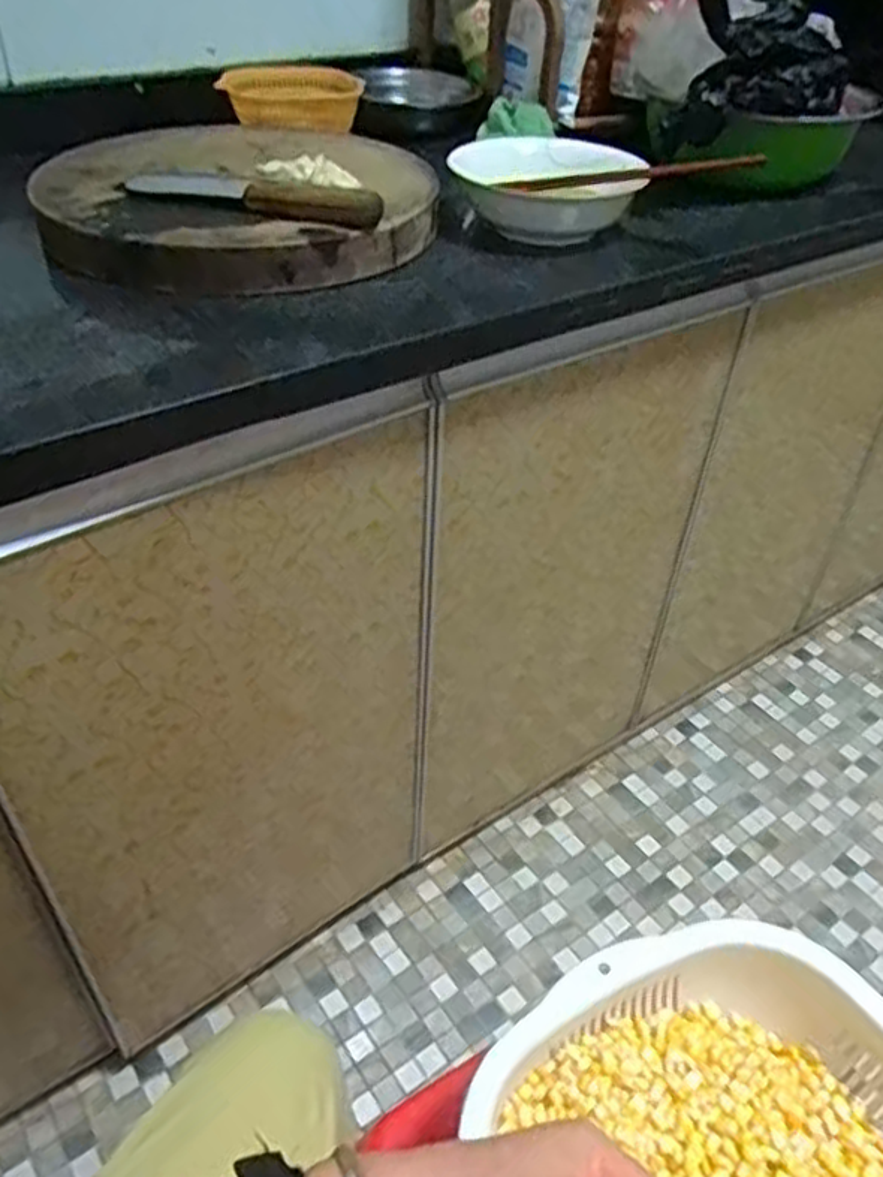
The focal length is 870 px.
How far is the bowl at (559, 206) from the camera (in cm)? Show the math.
Edge pixels: (446, 164), (646, 164)
Real size: about 17.6 cm
Size in pixels = 646 - 446 = 200 px
Distance = focal length * real size / size in pixels = 870 * 17.6 / 200 = 76.6 cm
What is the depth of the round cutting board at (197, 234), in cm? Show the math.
Edge pixels: (28, 205), (437, 218)
Real size: about 34.5 cm
Size in pixels = sqrt((437 - 28)^2 + (218 - 205)^2) = 409 px
Distance = focal length * real size / size in pixels = 870 * 34.5 / 409 = 73.4 cm
